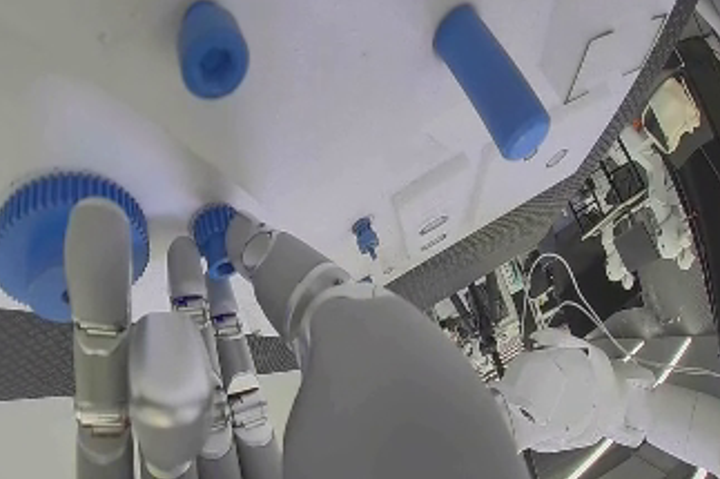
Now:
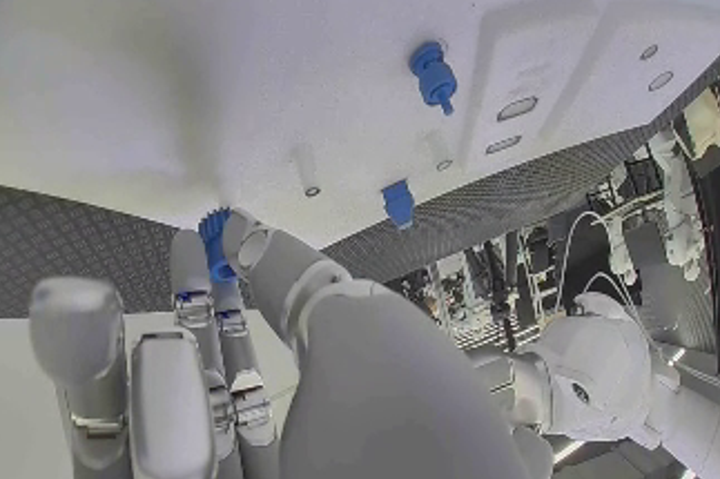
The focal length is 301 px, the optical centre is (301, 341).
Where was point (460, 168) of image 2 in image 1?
[409, 259]
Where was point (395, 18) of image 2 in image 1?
[336, 218]
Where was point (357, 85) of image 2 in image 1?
[321, 248]
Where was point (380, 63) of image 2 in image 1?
[332, 236]
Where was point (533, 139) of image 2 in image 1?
[463, 226]
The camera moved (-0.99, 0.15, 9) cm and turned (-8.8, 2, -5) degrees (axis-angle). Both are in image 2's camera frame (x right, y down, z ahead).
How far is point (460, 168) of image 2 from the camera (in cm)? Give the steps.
In image 1: (409, 259)
Lens distortion: too large to triangulate
Depth ≈ 18.9 cm
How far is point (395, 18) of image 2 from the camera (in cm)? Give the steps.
In image 1: (336, 218)
Lens distortion: too large to triangulate
Depth ≈ 7.4 cm
